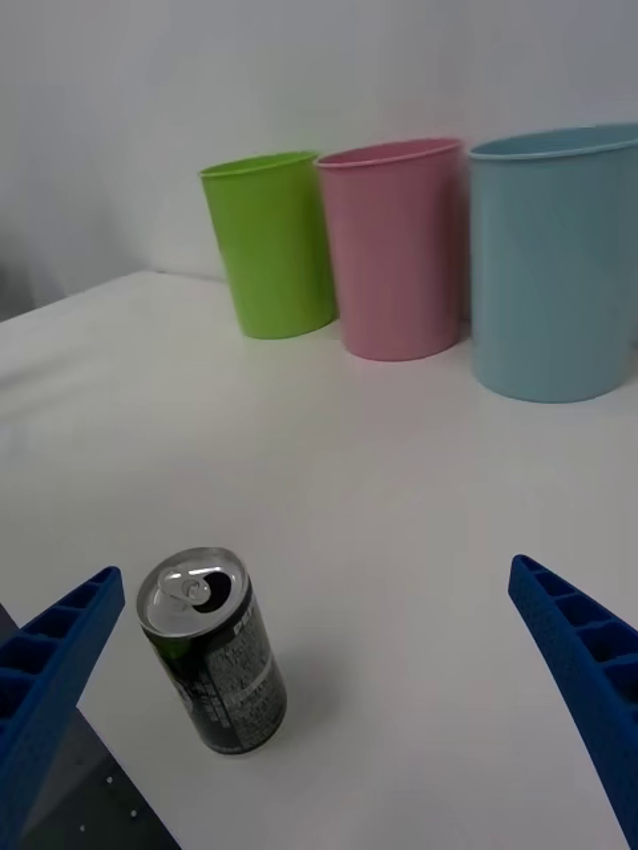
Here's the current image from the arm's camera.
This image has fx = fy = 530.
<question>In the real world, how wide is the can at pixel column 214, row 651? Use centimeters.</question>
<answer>approximately 5.3 cm</answer>
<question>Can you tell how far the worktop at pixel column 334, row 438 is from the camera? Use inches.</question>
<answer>approximately 20.1 in</answer>
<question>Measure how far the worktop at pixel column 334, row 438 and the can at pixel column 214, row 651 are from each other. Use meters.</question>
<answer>approximately 0.300 m</answer>
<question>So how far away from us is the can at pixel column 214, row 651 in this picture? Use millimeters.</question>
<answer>approximately 231 mm</answer>
